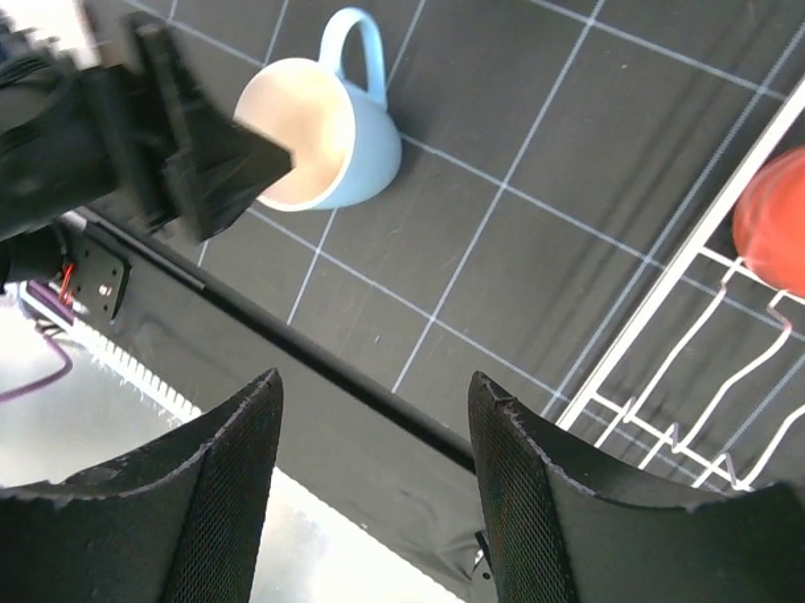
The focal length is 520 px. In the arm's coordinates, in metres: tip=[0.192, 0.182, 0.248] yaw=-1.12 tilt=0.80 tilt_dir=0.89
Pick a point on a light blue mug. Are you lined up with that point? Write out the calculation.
Light blue mug: pixel (345, 164)
Going straight down, the gripper lands at: (515, 291)
Offset right in the picture ≈ -0.078 m
Offset up in the picture ≈ 0.078 m
Picture right, in the arm's axes = (cos(yaw), sin(yaw)) = (cos(-1.12), sin(-1.12)) = (0.436, -0.900)
Picture up, in the arm's axes = (-sin(yaw), cos(yaw)) = (0.900, 0.436)
Move = offset right × picture right + offset up × picture up = -0.078 × (0.436, -0.900) + 0.078 × (0.900, 0.436) = (0.036, 0.104) m
New position = tip + move = (0.192, 0.182) + (0.036, 0.104) = (0.228, 0.286) m
Distance to move = √(0.036² + 0.104²) = 0.110 m
Lined up (within 0.02 m)? 0.110 ≥ 0.02, so no
